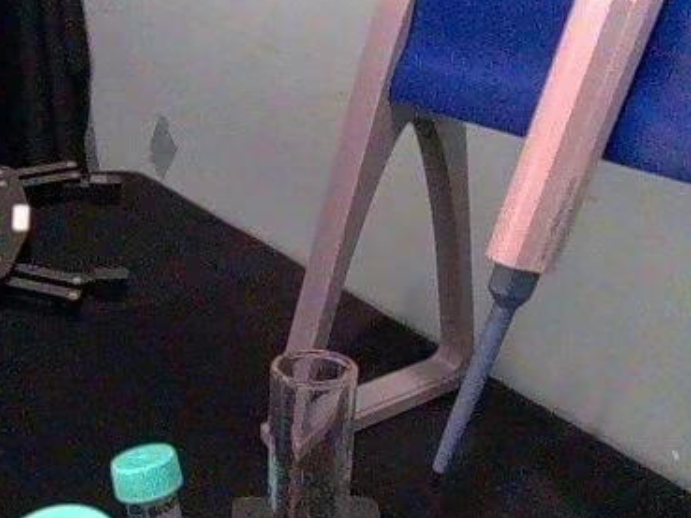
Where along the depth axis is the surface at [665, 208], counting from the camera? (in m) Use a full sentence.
The distance between the lens and the surface at [665, 208] is 0.411 m.
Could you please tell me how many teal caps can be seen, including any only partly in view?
Two caps
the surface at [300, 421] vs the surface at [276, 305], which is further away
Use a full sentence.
When the surface at [300, 421] and the surface at [276, 305] are compared by camera distance, the farther is the surface at [276, 305].
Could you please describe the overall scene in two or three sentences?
The photo shows lab equipment on a black surface in front of a pale wall. A light-coloured stand with a blue panel is at the upper right, with a pipette beside it, and a clear open tube stands near the bottom centre. Teal caps are visible at the lower left, and part of a dark device is at the left edge.
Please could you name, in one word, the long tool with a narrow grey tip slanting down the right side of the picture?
Pipette
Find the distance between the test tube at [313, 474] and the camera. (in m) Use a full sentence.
In camera coordinates, the test tube at [313, 474] has a depth of 0.135 m.
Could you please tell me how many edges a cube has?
A cube has twelve edges.
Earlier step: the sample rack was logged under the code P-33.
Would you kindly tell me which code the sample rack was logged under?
P-33
